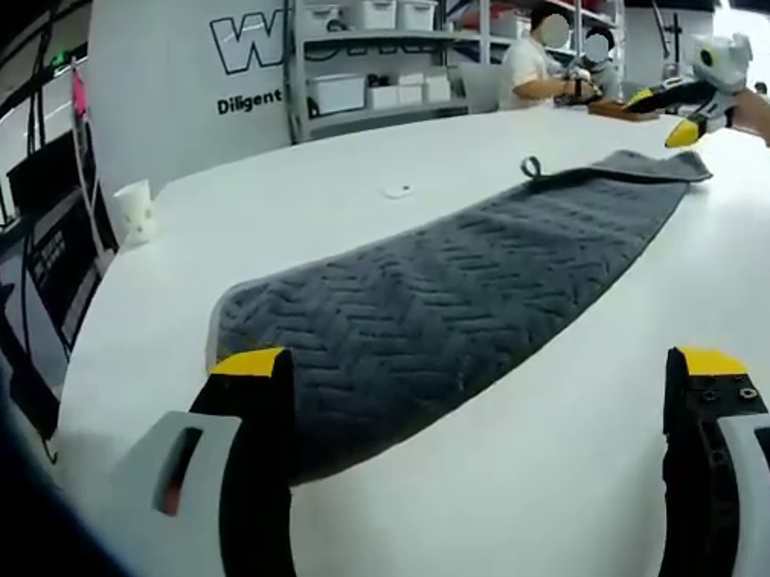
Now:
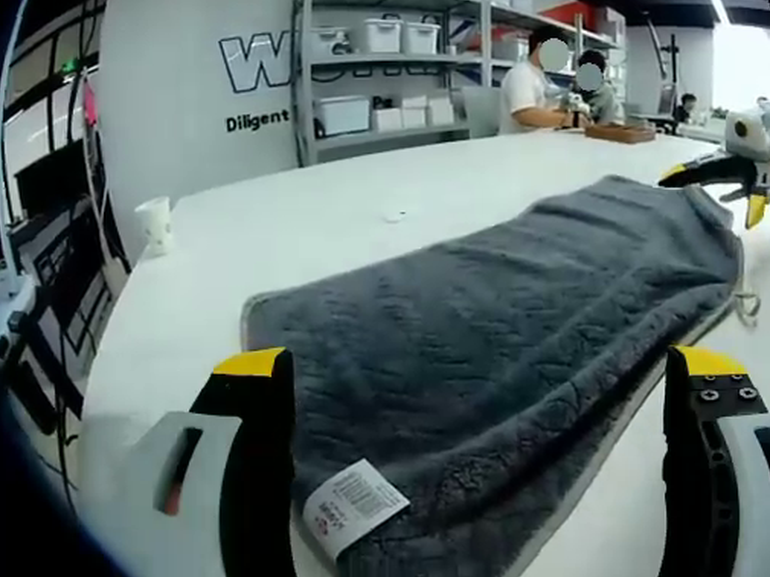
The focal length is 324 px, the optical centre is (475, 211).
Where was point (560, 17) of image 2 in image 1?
out of view
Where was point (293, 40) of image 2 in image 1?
[286, 19]
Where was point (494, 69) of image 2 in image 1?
[493, 47]
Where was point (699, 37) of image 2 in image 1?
[699, 20]
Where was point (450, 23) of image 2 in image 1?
[447, 1]
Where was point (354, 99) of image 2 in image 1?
[349, 78]
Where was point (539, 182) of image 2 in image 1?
[543, 155]
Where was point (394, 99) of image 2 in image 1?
[390, 77]
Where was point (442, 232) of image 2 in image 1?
[446, 207]
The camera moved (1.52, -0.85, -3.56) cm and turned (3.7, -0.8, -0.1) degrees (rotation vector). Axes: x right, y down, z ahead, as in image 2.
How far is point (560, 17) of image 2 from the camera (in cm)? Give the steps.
In image 1: out of view, so can't triangulate
Depth by eye ≈ 415.4 cm
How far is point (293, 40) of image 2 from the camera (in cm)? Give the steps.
In image 1: (286, 19)
Lens distortion: too large to triangulate
Depth by eye ≈ 203.3 cm
